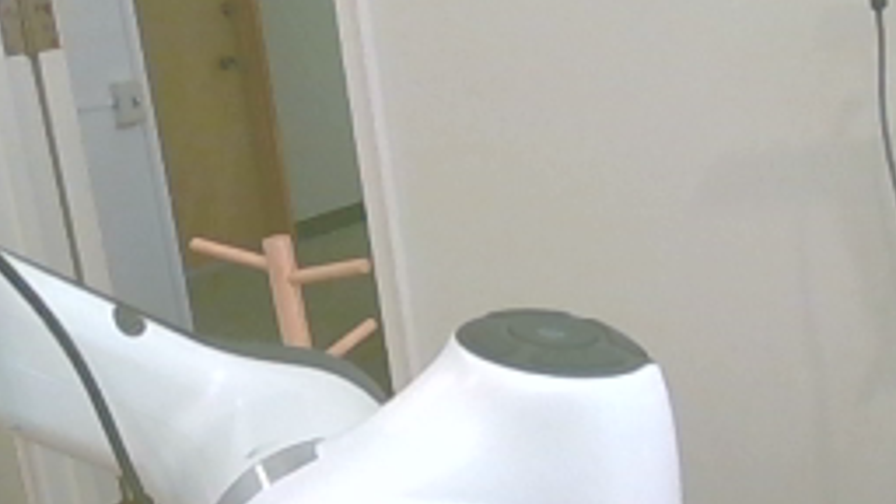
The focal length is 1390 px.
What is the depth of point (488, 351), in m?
0.468
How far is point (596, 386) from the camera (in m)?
0.462
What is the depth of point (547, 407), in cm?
45.7
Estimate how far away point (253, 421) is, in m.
0.515
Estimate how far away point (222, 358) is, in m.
0.547
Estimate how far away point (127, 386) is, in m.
0.523
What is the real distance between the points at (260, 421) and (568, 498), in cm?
12.2
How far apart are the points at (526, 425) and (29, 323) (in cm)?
18.3
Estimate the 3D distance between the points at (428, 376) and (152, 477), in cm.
13.4
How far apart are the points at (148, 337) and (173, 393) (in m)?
0.024
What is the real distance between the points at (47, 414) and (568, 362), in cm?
19.7
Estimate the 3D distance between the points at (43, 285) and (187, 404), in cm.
7.3
